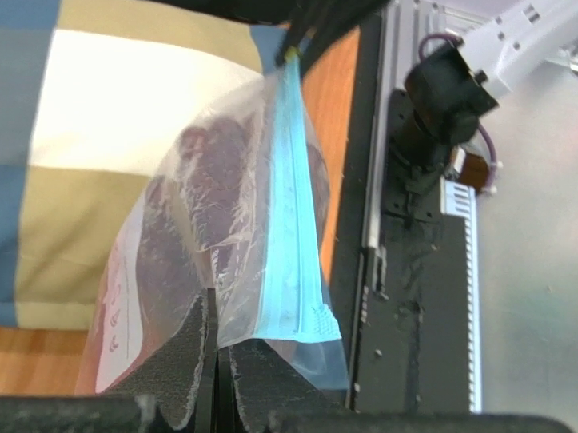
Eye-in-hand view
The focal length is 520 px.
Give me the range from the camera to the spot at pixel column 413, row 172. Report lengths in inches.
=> 26 inches.
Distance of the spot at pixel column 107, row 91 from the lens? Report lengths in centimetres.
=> 42 centimetres.
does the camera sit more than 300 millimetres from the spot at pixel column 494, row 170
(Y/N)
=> Y.
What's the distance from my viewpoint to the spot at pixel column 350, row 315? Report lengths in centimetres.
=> 56 centimetres.
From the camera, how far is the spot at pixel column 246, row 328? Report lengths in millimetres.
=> 111 millimetres.
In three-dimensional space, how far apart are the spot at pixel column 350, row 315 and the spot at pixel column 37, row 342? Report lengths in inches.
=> 12 inches.
